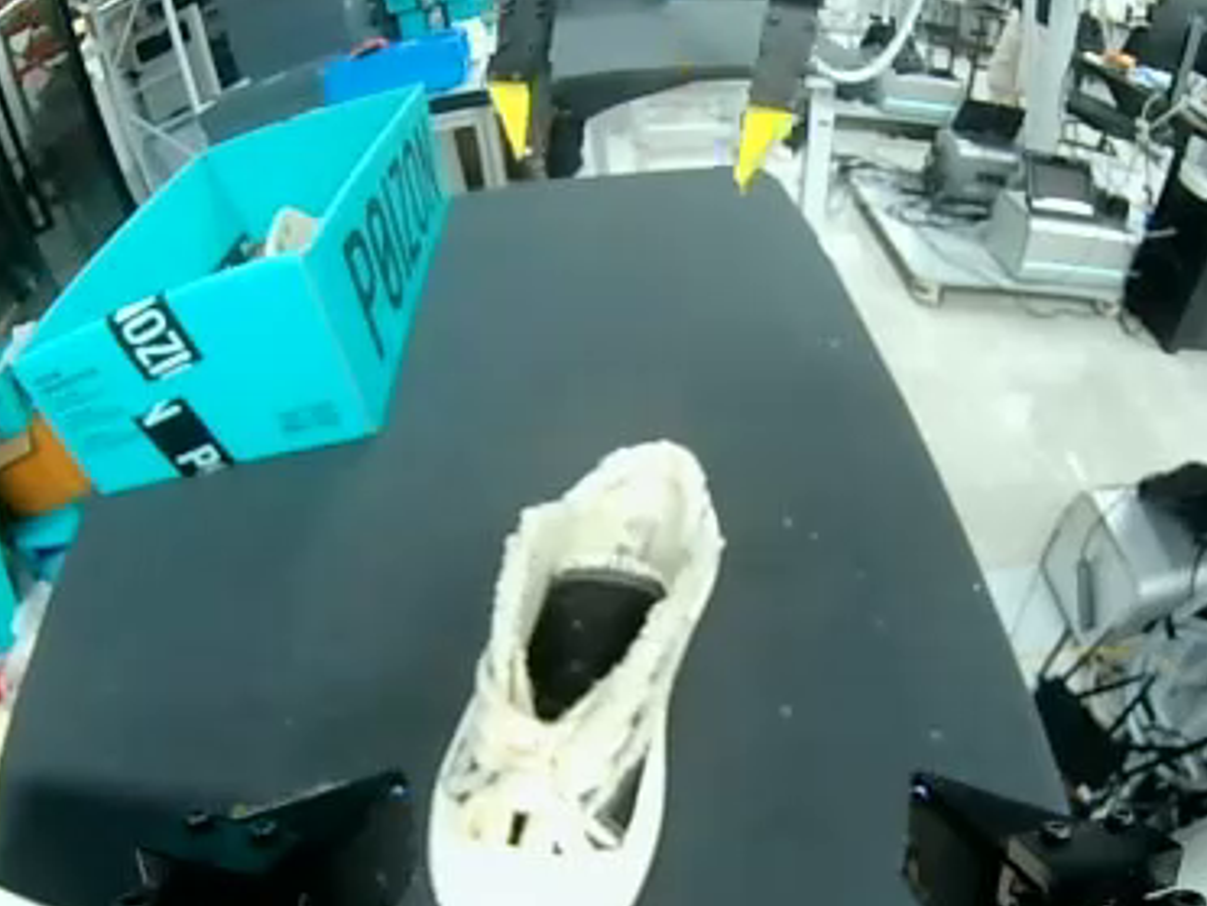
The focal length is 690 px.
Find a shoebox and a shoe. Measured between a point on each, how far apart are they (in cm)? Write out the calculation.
Shoebox: at (186, 358), depth ~ 36.4 cm
Shoe: at (546, 823), depth ~ 23.6 cm
Difference in the image plane ~ 36.2 cm
Depth difference = 36.4 - 23.6 = 12.8 cm
Total distance = sqrt(difference in the image plane**2 + depth difference**2) = sqrt(36.2**2 + 12.8**2) = 38.4 cm
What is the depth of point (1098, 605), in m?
0.957
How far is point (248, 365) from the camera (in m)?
0.383
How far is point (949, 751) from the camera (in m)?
0.312
